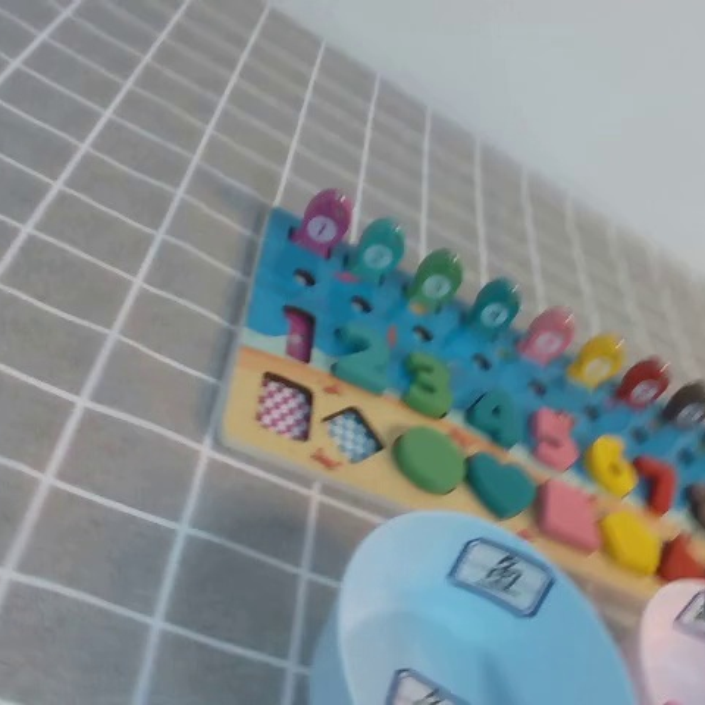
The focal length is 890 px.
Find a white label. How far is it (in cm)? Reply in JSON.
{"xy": [488, 569], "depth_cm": 34.6}
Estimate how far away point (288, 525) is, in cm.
34.5
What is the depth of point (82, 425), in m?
0.324
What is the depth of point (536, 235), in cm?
67.6
